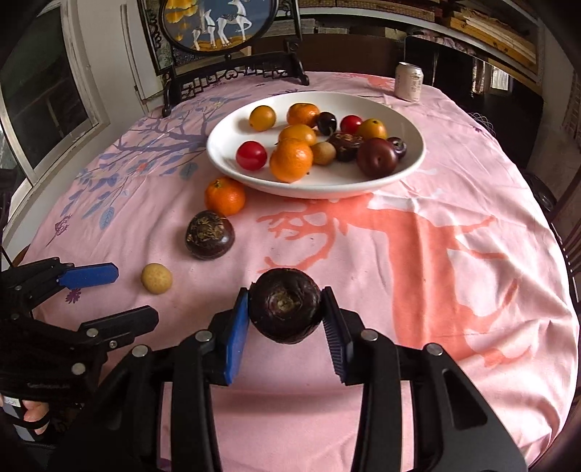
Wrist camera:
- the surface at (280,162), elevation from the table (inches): 1.3
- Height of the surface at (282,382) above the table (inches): 0.0
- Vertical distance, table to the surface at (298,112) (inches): 1.3
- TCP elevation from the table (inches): 0.6
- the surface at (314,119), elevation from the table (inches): 1.0
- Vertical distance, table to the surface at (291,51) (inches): 3.4
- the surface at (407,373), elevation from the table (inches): 2.2
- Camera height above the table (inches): 5.5
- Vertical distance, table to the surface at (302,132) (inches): 1.4
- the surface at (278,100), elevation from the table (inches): 1.1
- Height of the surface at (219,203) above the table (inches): 0.7
